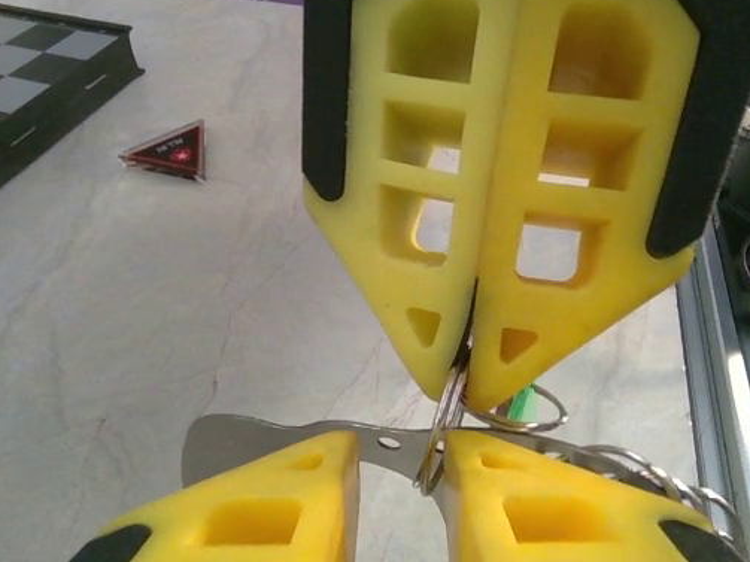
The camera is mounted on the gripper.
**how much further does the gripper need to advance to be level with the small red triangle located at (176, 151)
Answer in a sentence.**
The gripper's remaining advance to be level with the small red triangle located at (176, 151) is 34.0 cm.

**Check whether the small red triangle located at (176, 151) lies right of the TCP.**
no

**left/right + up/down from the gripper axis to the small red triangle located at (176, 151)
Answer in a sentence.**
Move the gripper 15.8 cm to the left and 5.4 cm down.

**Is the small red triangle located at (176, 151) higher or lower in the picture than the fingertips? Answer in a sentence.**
In the picture, the small red triangle located at (176, 151) appears higher than the fingertips.

